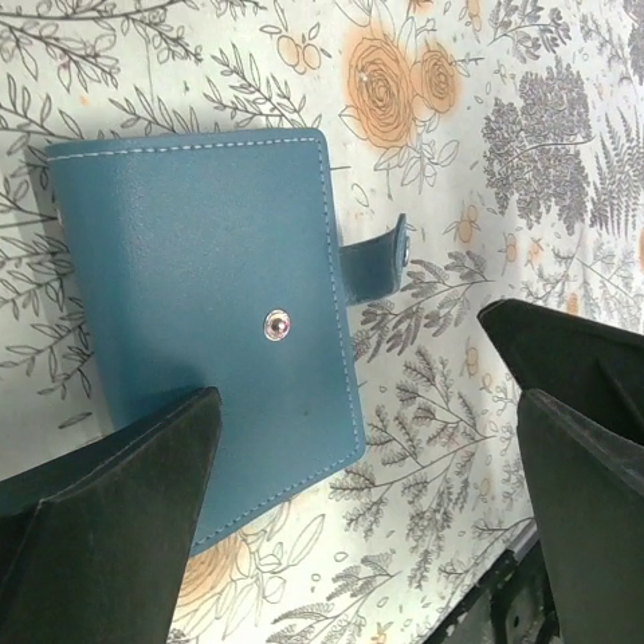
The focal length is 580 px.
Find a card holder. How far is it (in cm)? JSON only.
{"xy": [208, 295], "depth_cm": 14.4}
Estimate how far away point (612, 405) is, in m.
0.171
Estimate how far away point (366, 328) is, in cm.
22.0
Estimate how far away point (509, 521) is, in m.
0.318
